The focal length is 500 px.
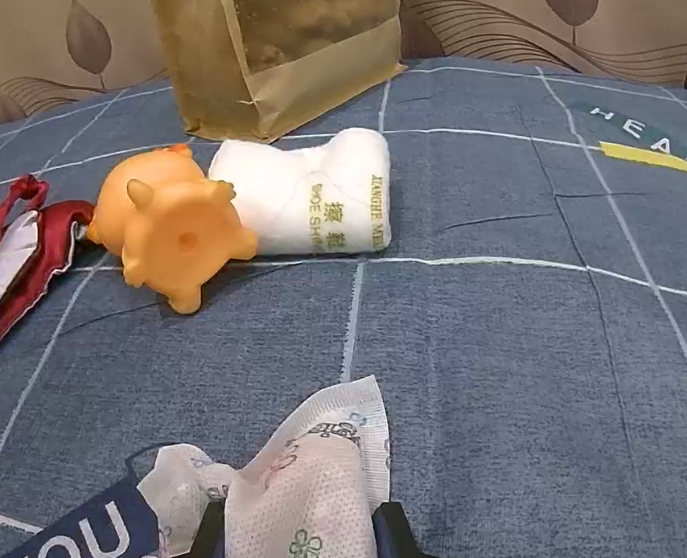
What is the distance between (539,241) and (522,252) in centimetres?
1.3

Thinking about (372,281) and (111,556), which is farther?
(372,281)

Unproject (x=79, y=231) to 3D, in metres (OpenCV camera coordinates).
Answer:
(-0.124, -0.028, 0.213)

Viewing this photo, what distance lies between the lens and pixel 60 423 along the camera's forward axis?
148 mm

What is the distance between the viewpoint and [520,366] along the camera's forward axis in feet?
0.50

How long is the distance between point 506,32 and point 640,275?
29.3cm

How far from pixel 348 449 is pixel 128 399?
3.34 inches

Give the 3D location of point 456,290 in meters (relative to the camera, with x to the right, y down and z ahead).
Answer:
(0.042, 0.003, 0.180)

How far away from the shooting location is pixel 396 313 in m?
0.17

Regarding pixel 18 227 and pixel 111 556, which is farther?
pixel 18 227

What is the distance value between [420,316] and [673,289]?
4.45 inches

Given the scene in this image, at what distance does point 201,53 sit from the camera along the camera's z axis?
0.864ft

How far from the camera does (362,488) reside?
0.11m

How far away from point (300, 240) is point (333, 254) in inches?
0.63

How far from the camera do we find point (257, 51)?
0.851 feet

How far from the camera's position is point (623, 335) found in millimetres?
159

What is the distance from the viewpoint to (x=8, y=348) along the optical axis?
7.10 inches

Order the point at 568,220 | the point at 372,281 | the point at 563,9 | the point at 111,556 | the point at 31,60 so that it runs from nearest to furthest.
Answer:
1. the point at 111,556
2. the point at 372,281
3. the point at 568,220
4. the point at 563,9
5. the point at 31,60

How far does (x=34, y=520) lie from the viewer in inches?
4.71

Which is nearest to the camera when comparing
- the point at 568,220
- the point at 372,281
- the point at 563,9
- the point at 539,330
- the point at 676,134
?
the point at 539,330

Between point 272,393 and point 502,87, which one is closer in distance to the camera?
point 272,393

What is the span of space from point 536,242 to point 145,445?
0.17 m

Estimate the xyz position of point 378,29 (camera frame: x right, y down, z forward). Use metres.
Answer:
(0.028, -0.188, 0.335)
